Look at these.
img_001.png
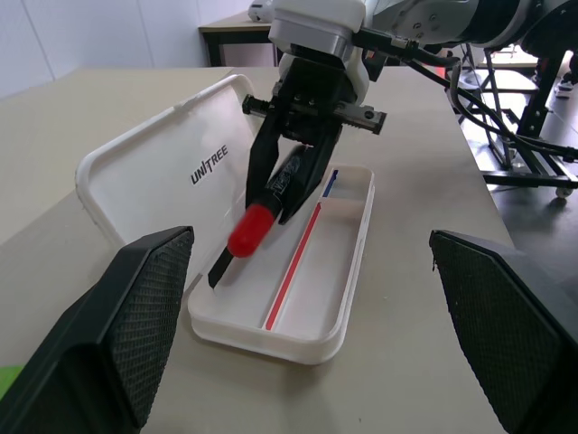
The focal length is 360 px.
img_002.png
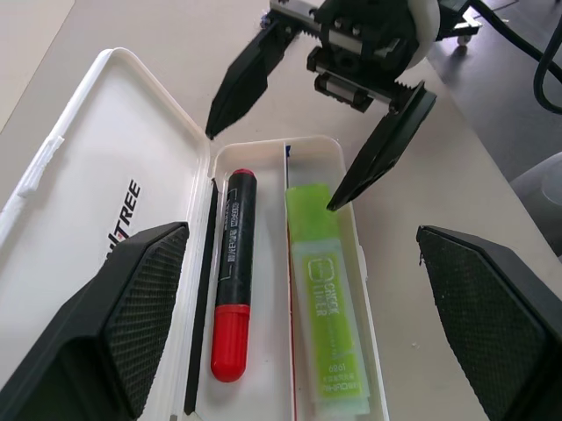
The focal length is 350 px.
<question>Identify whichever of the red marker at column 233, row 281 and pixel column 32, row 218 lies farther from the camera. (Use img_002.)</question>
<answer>Looks like the red marker at column 233, row 281.</answer>
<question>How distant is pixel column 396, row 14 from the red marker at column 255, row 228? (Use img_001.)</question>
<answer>My estimate is 18.4 centimetres.</answer>
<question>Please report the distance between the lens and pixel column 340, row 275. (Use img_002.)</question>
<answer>I'd say 17.1 centimetres.</answer>
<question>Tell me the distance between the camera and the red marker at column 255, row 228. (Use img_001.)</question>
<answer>Maybe 20.3 centimetres.</answer>
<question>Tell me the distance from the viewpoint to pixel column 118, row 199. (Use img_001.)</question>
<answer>Close to 18.4 centimetres.</answer>
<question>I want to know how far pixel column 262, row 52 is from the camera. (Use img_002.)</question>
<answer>Close to 18.8 centimetres.</answer>
